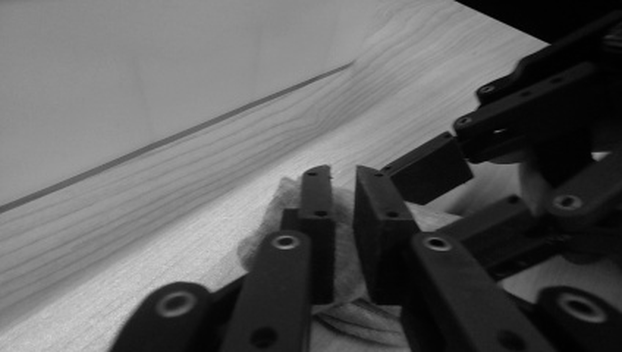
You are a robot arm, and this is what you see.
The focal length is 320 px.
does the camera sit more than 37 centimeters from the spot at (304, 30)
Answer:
no
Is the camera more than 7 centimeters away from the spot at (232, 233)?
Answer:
yes
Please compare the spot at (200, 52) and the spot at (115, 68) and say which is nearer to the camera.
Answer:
the spot at (115, 68)
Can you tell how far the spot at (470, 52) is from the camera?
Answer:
about 29.9 centimeters
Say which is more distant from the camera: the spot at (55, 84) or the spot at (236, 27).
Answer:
the spot at (236, 27)
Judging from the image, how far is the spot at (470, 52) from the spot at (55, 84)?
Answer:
about 31.8 centimeters
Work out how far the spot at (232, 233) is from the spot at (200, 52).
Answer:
about 7.4 centimeters
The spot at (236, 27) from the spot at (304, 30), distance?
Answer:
about 4.5 centimeters
